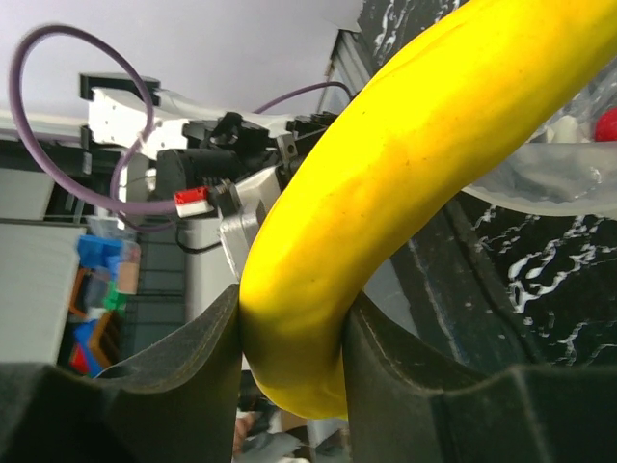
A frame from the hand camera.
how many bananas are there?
there's one banana.

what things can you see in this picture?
a toy-like banana, gripper fingers, a robot arm, a purple cable, a clear container, colorful bins

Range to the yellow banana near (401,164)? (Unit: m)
0.09 m.

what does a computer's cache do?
it keeps recently or often used data close by so it can be fetched faster.

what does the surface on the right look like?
black with white marble-like veins

